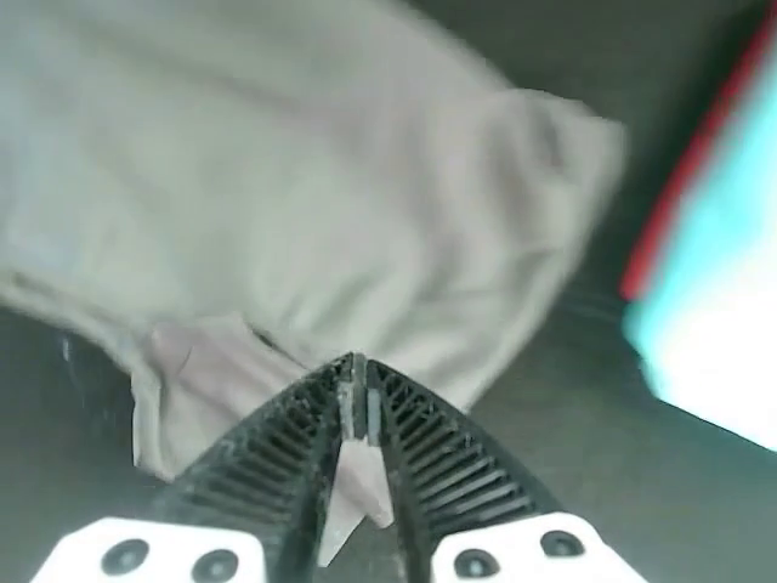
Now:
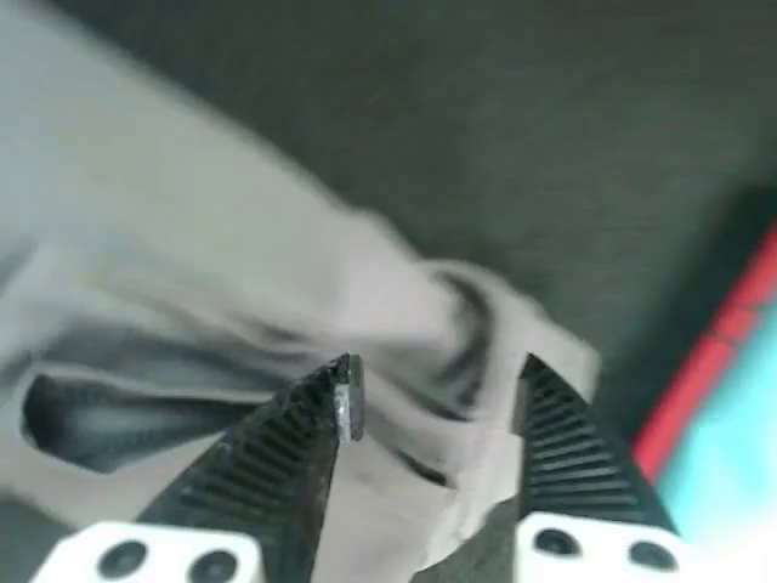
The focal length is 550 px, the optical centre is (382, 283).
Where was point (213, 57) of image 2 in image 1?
out of view
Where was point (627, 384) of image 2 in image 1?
[648, 195]
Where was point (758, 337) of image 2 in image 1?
[747, 121]
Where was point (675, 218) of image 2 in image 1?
[675, 45]
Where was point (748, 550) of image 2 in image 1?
[758, 297]
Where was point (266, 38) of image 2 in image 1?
out of view
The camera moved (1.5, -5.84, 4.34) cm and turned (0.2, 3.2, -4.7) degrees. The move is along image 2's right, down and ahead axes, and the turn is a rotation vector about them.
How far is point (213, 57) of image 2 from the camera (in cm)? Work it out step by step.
In image 1: out of view, so can't triangulate
Depth by eye ≈ 15.0 cm
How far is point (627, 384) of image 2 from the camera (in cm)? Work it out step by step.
In image 1: (648, 195)
Lens distortion: small
Corrected for the turn = (648, 195) rotated by (-0.2, -3.2, 4.7) degrees = (617, 219)
Disparity in y = 219 - 384 = -165 px
Pixels from centre = 219 - 283 = -64 px
Depth = (focal length * move down - pixels from centre * move ahead) / disparity = (550 * (-5.84) - (-64) * 4.34) / (-165) = (-3212 - (-277.76)) / (-165) = -2934.24 / (-165) = 17.8 cm
